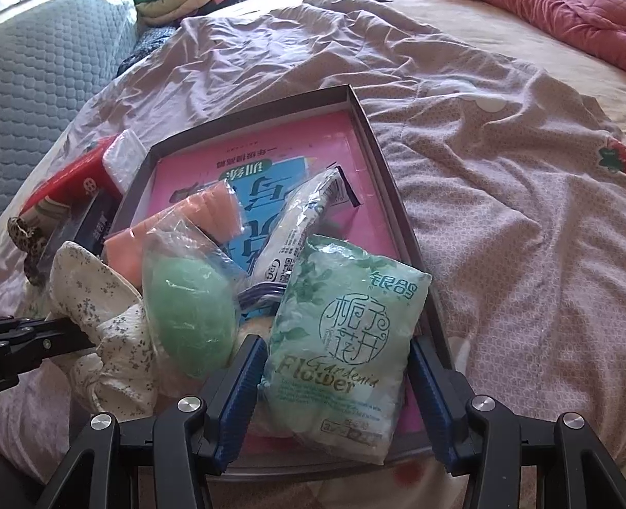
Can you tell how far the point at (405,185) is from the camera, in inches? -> 8.5 in, roughly.
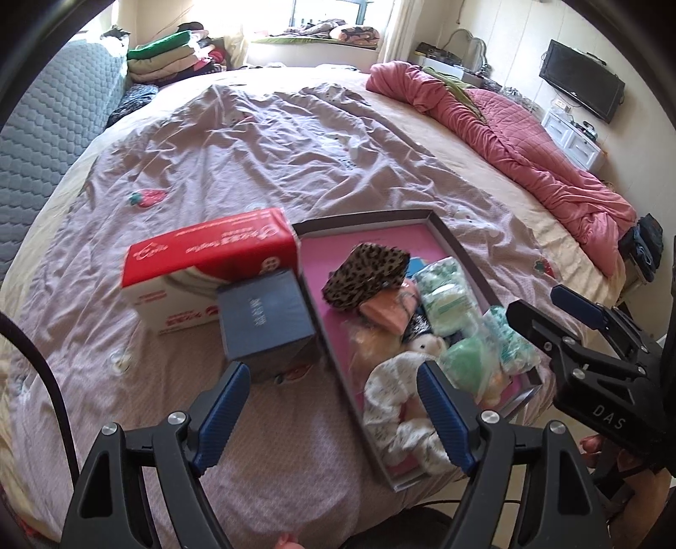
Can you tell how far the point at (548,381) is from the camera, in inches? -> 10.9 in, roughly.
